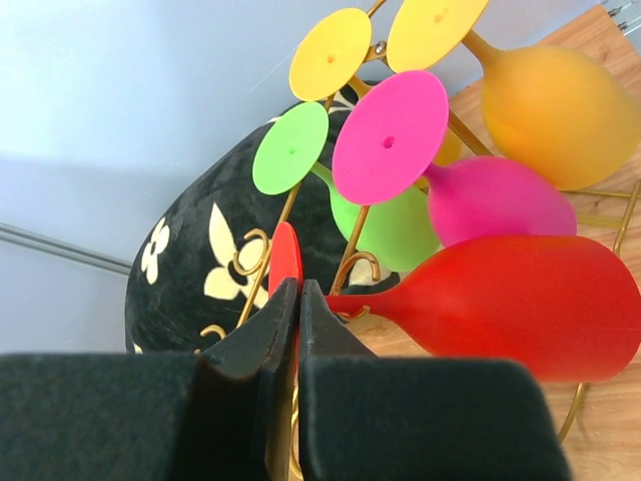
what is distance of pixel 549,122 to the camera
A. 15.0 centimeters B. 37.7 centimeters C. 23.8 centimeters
C.
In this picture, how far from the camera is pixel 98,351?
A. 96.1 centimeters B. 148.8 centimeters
A.
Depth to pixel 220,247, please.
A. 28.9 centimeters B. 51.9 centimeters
B.
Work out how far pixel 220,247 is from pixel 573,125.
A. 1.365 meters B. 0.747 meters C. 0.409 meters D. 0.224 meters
C.
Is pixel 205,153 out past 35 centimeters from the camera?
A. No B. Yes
B.
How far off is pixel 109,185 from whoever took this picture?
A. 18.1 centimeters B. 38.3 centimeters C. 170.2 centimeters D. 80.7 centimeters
D.
